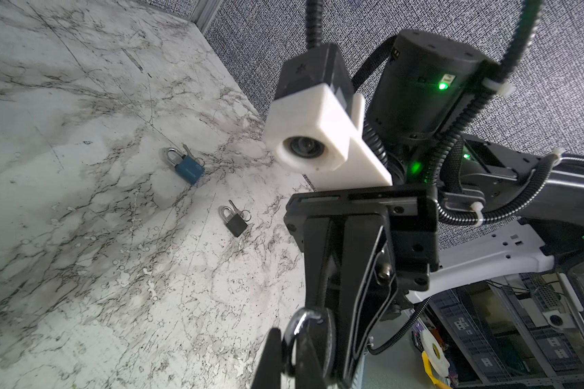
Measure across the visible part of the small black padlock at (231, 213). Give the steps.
Physical size ~ 5.2 cm
Endpoints: (224, 206), (245, 228)
Apparent size = sqrt((245 - 224)**2 + (228 - 206)**2) = 30 px
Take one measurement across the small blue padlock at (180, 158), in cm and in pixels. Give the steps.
Physical size ~ 6.6 cm
Endpoints: (169, 148), (200, 176)
Apparent size = sqrt((200 - 169)**2 + (176 - 148)**2) = 42 px
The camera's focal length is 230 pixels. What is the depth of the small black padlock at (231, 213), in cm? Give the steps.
Depth = focal length * physical size / apparent size = 230 * 5.2 / 30 = 39.9 cm
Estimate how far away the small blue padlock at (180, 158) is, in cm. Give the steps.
Depth = focal length * physical size / apparent size = 230 * 6.6 / 42 = 36.1 cm
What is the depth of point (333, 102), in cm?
9.7
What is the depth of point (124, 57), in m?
0.39
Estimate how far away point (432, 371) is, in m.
0.65
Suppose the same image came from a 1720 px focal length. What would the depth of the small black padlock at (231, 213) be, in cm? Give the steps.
Depth = focal length * physical size / apparent size = 1720 * 5.2 / 30 = 298.1 cm
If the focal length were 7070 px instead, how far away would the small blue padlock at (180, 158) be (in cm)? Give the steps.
Depth = focal length * physical size / apparent size = 7070 * 6.6 / 42 = 1111.0 cm
